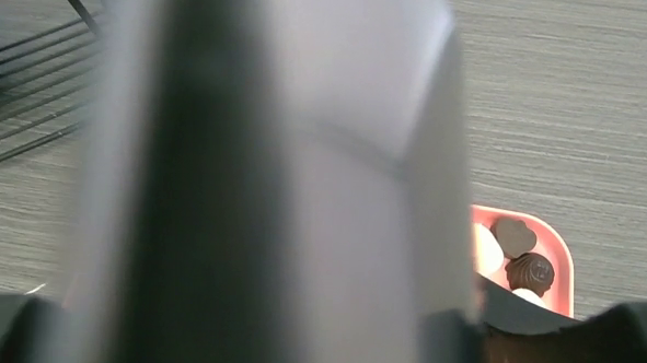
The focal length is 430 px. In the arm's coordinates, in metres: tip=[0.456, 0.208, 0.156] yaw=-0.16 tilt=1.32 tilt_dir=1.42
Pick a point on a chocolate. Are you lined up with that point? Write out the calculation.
Chocolate: pixel (531, 272)
Where the gripper would land if lowered vertically: (353, 309)
Offset right in the image ≈ 0.109 m
Offset up in the image ≈ 0.019 m
Image right, in the arm's axes = (cos(yaw), sin(yaw)) = (cos(-0.16), sin(-0.16)) = (0.987, -0.159)
Image up, in the arm's axes = (-sin(yaw), cos(yaw)) = (0.159, 0.987)
Move = offset right · image right + offset up · image up = 0.109 · (0.987, -0.159) + 0.019 · (0.159, 0.987) = (0.111, 0.001) m
Goal = tip + move = (0.456, 0.208) + (0.111, 0.001) = (0.567, 0.209) m
Distance to move = √(0.111² + 0.001²) = 0.111 m
Lined up (within 0.02 m)? 0.111 ≥ 0.02, so no
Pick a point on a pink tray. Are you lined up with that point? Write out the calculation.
Pink tray: pixel (558, 299)
Where the gripper would land if lowered vertically: (353, 309)
Offset right in the image ≈ 0.128 m
Offset up in the image ≈ 0.004 m
Image right, in the arm's axes = (cos(yaw), sin(yaw)) = (cos(-0.16), sin(-0.16)) = (0.987, -0.159)
Image up, in the arm's axes = (-sin(yaw), cos(yaw)) = (0.159, 0.987)
Move = offset right · image right + offset up · image up = 0.128 · (0.987, -0.159) + 0.004 · (0.159, 0.987) = (0.127, -0.016) m
Goal = tip + move = (0.456, 0.208) + (0.127, -0.016) = (0.583, 0.192) m
Distance to move = √(0.127² + (-0.016)²) = 0.128 m
Lined up (within 0.02 m)? 0.128 ≥ 0.02, so no
